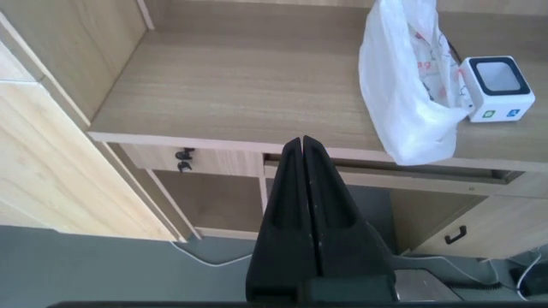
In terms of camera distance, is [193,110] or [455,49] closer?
[193,110]

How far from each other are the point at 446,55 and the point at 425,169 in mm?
231

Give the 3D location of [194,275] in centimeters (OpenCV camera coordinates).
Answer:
(-30.5, 44.5, 109.2)

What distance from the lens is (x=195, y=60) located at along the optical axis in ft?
2.04

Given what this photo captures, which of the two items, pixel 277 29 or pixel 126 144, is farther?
pixel 277 29

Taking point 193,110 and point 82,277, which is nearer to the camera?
point 193,110

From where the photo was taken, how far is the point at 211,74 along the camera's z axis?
595mm

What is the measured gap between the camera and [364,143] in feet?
1.62

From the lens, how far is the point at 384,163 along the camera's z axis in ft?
1.92

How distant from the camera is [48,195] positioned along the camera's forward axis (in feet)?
2.62

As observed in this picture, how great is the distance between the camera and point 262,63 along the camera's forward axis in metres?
0.62

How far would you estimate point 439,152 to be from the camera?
1.507 ft

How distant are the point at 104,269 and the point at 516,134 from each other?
1.34m

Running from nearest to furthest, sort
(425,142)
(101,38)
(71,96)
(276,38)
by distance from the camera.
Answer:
(425,142) < (71,96) < (101,38) < (276,38)

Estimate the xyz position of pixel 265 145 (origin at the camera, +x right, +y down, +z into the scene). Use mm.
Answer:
(-13, -28, 492)

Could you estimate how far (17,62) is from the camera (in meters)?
0.39

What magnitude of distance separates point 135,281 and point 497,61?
1278mm

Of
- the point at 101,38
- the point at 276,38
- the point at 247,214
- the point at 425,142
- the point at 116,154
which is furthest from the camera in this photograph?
the point at 247,214

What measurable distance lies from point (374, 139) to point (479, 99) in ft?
0.66

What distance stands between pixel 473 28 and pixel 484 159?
421 mm

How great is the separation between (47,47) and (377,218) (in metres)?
1.14

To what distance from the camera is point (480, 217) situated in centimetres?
70.9

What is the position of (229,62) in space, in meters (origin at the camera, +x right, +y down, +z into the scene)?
(-0.098, -0.217, 0.618)
